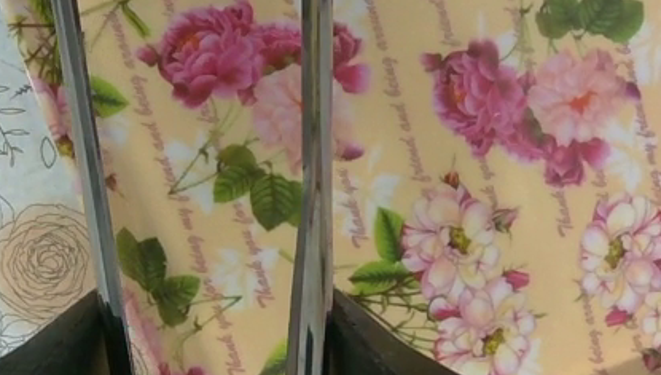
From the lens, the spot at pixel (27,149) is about 20 centimetres away.
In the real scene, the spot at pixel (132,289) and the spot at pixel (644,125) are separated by 17 centimetres, point to point.
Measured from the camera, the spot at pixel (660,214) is 25 centimetres away.
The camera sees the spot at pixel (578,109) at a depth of 24 centimetres.
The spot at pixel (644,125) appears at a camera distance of 25 centimetres.
